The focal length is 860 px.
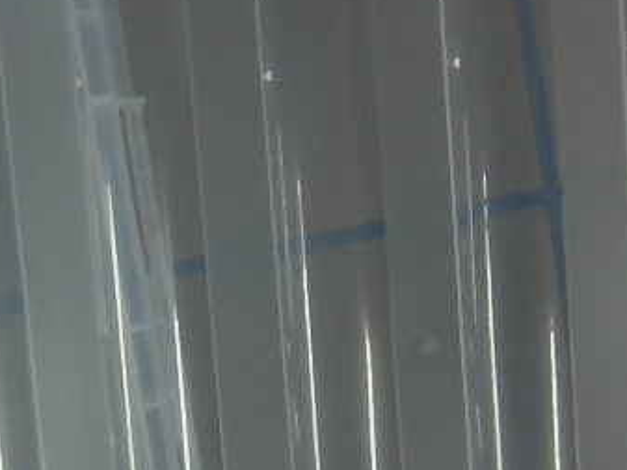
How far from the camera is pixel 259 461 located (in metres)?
0.296

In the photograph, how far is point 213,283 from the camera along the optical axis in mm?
291

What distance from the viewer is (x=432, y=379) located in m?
0.304

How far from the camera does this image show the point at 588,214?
1.013 ft

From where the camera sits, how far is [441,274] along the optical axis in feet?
0.993

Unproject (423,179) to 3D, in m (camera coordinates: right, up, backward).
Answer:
(0.036, 0.019, -0.300)

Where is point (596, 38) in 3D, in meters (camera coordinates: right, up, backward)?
(0.094, 0.066, -0.307)

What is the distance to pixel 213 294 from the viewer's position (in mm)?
292

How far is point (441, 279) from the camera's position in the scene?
0.303 metres

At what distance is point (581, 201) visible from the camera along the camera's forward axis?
30.8 centimetres

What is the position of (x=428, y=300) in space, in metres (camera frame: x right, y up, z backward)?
(0.039, -0.023, -0.302)

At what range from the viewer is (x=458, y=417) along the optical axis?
30.6cm
